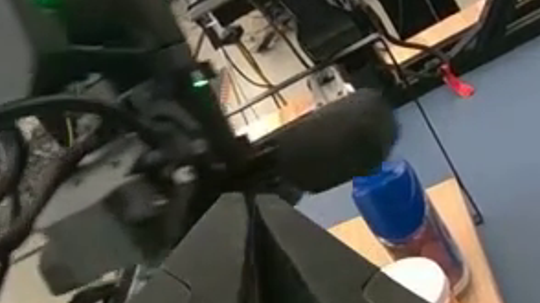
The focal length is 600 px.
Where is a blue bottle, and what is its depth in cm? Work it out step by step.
Pixel: (393, 202)
Endpoints: (386, 248), (440, 217)
Size in pixels = √((440 − 386)² + (248 − 217)²) = 62 px
Real size ≈ 4.1 cm
Depth = focal length × real size / size in pixels = 600 × 4.1 / 62 = 39.7 cm
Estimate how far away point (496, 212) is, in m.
0.492
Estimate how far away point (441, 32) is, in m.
0.814
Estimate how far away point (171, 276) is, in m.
0.071
